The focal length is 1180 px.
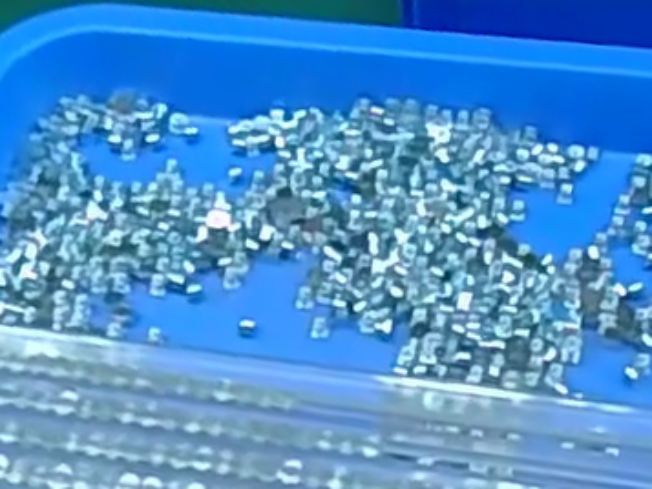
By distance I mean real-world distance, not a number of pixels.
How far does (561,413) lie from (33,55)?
0.220 m

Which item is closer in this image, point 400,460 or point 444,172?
point 400,460

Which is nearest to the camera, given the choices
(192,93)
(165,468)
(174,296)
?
(165,468)

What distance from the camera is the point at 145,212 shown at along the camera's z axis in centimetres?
41.3

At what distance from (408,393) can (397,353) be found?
0.020 metres

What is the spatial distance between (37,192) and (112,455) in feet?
0.419

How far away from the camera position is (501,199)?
407mm

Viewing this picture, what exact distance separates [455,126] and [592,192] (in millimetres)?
55

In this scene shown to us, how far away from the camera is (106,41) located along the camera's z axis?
43.1 centimetres

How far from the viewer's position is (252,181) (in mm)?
419

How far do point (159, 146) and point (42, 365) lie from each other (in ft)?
0.386

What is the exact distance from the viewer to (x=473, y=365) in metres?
0.367

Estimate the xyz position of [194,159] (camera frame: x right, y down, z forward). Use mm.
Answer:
(-46, -31, 429)

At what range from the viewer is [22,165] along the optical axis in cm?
42.4

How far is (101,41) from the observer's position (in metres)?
0.430

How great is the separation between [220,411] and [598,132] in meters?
0.179

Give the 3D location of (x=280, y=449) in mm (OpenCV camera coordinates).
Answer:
(-12, 55, 318)

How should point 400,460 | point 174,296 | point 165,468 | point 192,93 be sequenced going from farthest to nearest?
point 192,93 → point 174,296 → point 400,460 → point 165,468

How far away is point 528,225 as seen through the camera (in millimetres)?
400

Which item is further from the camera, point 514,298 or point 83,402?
point 514,298

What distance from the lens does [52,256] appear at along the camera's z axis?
0.404 meters

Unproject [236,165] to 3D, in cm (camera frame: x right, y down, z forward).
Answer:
(-3.1, -2.8, 42.6)
